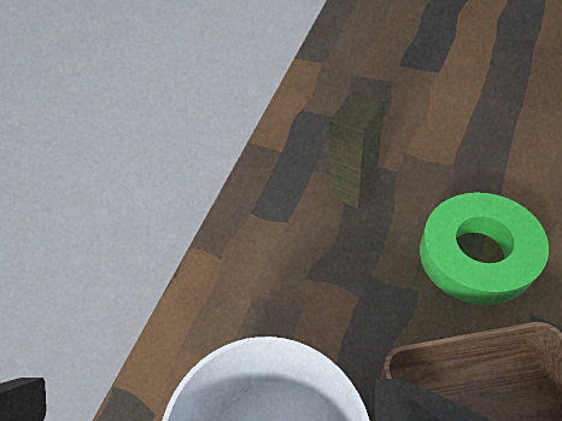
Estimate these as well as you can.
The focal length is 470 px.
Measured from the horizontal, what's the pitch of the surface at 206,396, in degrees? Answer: 88 degrees
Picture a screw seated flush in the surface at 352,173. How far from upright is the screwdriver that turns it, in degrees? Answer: 90 degrees
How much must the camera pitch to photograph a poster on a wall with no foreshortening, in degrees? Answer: 56 degrees
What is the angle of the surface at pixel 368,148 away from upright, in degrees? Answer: 0 degrees
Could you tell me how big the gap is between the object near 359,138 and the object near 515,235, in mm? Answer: 46 millimetres
